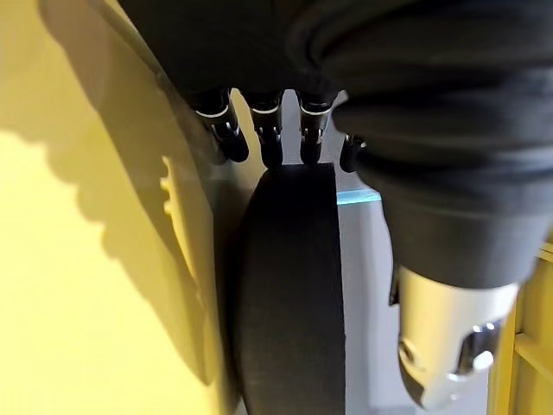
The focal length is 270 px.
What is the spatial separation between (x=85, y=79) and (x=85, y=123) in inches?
0.49

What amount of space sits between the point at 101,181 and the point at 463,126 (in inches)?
3.35

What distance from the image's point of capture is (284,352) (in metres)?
0.119

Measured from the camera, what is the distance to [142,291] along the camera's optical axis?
84 mm

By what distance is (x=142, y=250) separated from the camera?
3.37 inches

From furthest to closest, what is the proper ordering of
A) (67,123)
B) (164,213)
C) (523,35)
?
(164,213)
(67,123)
(523,35)

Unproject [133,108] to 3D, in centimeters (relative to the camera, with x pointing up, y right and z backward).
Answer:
(3.7, -4.9, -8.8)

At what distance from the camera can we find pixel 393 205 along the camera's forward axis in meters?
0.062

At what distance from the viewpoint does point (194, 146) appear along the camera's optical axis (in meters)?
0.126

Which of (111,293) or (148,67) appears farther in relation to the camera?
(148,67)

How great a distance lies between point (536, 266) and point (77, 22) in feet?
1.839

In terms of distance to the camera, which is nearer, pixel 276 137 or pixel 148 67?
pixel 148 67

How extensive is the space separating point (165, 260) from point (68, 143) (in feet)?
0.147

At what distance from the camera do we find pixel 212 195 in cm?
13.5

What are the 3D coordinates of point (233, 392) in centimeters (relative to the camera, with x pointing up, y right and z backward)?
(-8.2, -2.4, -13.2)

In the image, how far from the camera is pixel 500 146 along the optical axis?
0.150 feet

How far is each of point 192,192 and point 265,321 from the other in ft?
0.215

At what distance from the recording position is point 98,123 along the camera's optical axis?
7.5cm

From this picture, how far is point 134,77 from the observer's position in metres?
0.090

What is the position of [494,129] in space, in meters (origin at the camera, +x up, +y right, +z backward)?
(0.015, 0.035, -0.044)

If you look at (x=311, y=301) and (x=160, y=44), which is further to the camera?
(x=311, y=301)

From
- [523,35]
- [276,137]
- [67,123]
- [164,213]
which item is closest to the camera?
[523,35]

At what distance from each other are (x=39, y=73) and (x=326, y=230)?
114 millimetres
